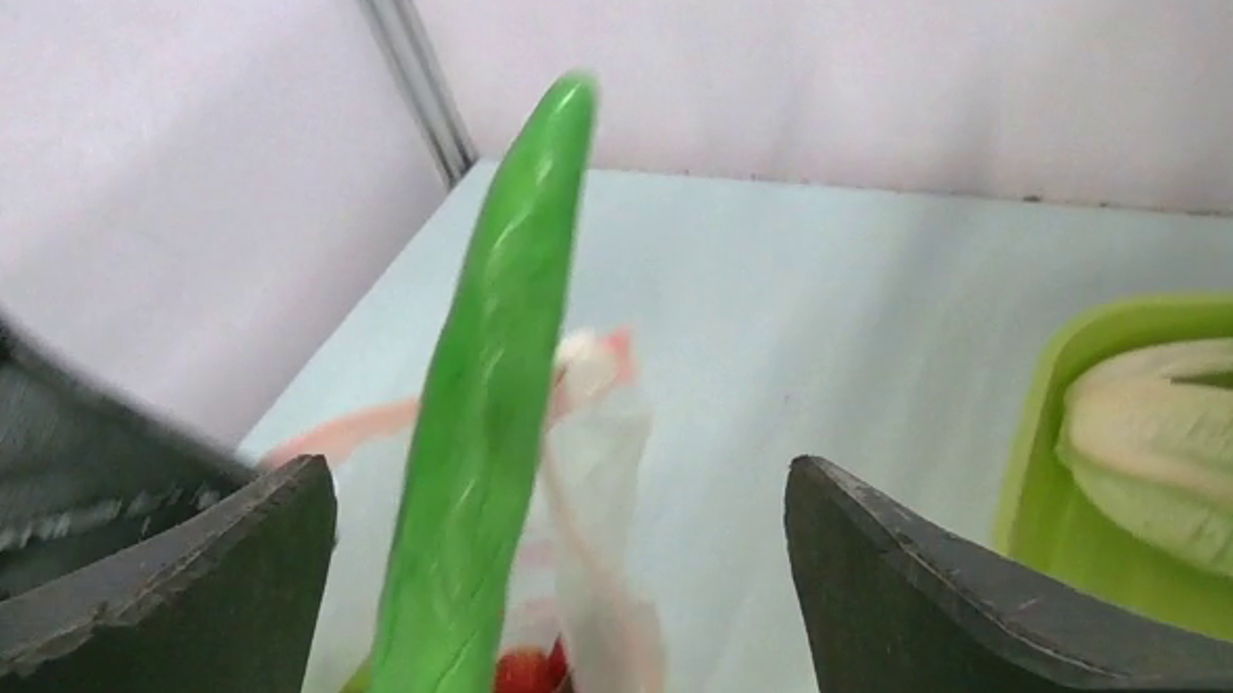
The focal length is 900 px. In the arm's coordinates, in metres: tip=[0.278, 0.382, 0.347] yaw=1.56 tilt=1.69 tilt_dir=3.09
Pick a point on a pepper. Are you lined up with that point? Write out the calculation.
Pepper: pixel (474, 499)
Where the gripper would land, going straight down: below the picture
Gap right in the picture ≈ -0.032 m
Gap up in the picture ≈ 0.030 m
Picture right, in the arm's axes = (cos(yaw), sin(yaw)) = (cos(1.56), sin(1.56)) = (0.011, 1.000)
Picture up, in the arm's axes = (-sin(yaw), cos(yaw)) = (-1.000, 0.011)
Move = gap right · picture right + gap up · picture up = -0.032 · (0.011, 1.000) + 0.030 · (-1.000, 0.011) = (-0.030, -0.032) m
Goal = tip + move = (0.278, 0.382) + (-0.030, -0.032) = (0.248, 0.350) m
Distance to move = √((-0.030)² + (-0.032)²) = 0.044 m
Lined up (within 0.02 m)? 0.044 ≥ 0.02, so no
